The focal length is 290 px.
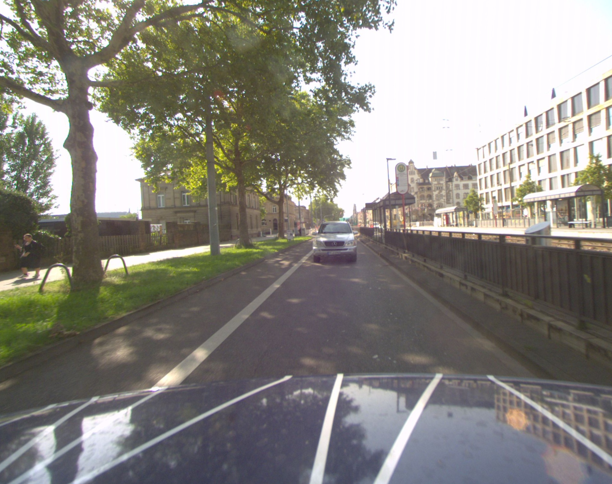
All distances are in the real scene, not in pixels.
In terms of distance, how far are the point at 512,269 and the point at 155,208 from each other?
48.1 metres

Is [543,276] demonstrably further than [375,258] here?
No

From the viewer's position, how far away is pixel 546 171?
145 ft

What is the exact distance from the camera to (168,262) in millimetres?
16710

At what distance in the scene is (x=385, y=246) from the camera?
16121mm

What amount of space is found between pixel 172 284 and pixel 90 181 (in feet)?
11.8

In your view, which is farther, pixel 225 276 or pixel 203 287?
pixel 225 276

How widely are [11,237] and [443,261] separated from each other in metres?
19.4

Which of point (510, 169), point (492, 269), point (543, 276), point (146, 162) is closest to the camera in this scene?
point (543, 276)

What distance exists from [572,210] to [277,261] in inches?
874

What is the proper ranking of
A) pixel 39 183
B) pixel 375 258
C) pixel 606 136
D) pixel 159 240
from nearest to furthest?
pixel 375 258
pixel 159 240
pixel 39 183
pixel 606 136

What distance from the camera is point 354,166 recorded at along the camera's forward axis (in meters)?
31.2

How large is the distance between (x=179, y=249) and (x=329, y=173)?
53.7 ft

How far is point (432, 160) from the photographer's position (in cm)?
1567

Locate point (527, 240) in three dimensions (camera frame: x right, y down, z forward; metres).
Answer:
(3.73, -0.02, 4.47)

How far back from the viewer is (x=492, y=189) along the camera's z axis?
62083 mm

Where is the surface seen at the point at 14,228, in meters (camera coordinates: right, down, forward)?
(-13.72, -0.68, 15.84)

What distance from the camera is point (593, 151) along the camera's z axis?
35.6 metres

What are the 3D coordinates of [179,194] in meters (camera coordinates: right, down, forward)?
(-17.75, -6.88, 44.52)

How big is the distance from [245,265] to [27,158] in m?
26.5

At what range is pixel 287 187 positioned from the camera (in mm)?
37081

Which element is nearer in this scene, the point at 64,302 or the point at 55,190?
the point at 64,302

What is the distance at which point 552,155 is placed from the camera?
4304 cm
